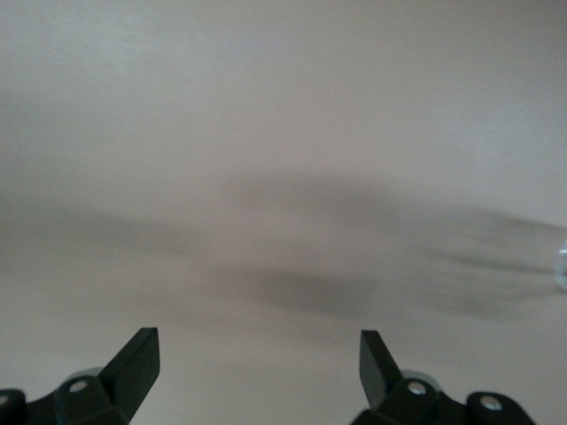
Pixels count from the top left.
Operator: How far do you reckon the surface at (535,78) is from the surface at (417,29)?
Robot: I get 11 cm.
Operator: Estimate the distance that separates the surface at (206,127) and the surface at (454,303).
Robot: Approximately 27 cm.
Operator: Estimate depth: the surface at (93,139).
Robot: Approximately 27 cm.
